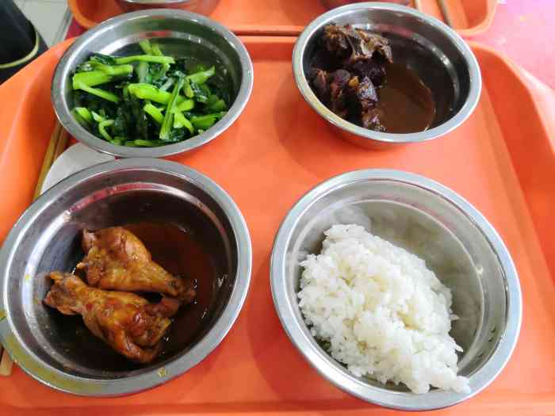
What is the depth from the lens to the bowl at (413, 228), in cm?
25.9
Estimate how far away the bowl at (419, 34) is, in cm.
33.2
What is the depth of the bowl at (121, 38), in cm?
31.9
